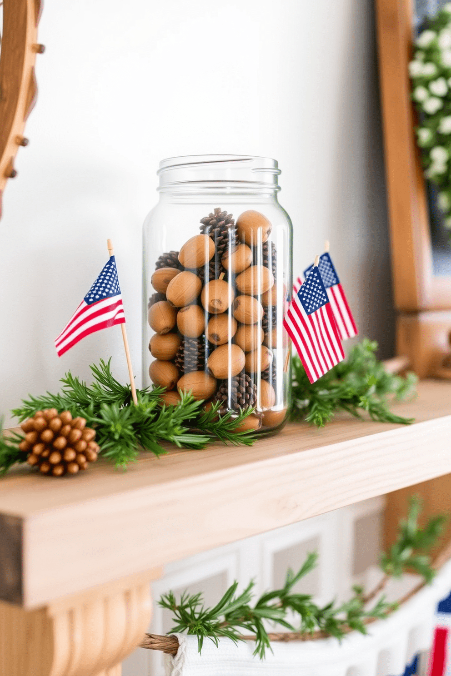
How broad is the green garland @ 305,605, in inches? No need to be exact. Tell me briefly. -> Somewhere near 3 inches.
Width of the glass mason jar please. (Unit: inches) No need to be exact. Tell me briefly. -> I'd put it at 4 inches.
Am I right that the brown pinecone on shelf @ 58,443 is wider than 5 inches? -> No.
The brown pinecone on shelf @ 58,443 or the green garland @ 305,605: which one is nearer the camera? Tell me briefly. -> The brown pinecone on shelf is closest.
